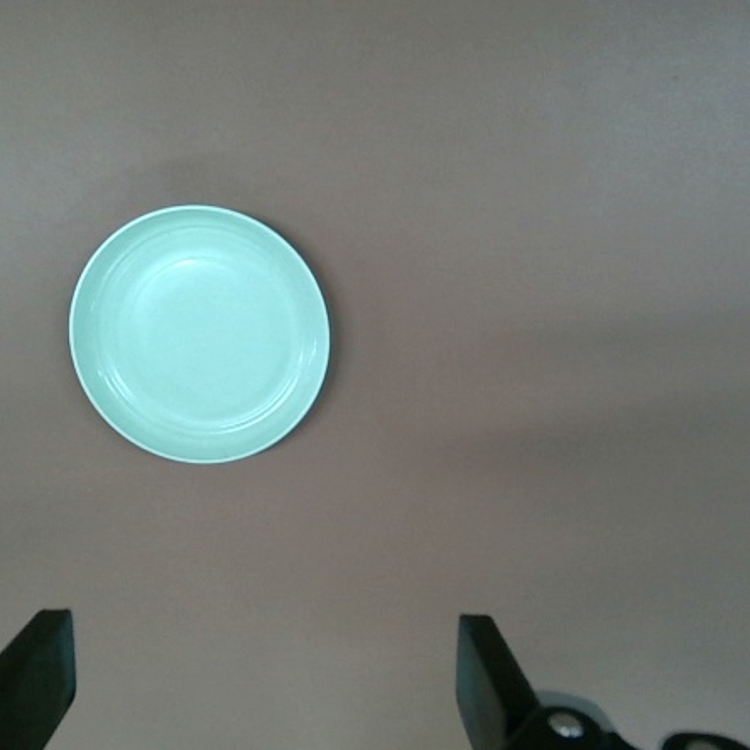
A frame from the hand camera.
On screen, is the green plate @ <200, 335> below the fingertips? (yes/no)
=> No.
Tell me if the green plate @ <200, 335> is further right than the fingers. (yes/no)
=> No.
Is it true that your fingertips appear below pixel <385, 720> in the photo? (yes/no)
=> No.
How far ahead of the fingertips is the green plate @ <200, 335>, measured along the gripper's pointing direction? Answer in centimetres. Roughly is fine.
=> 37 cm.
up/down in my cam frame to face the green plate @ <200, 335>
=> Up.
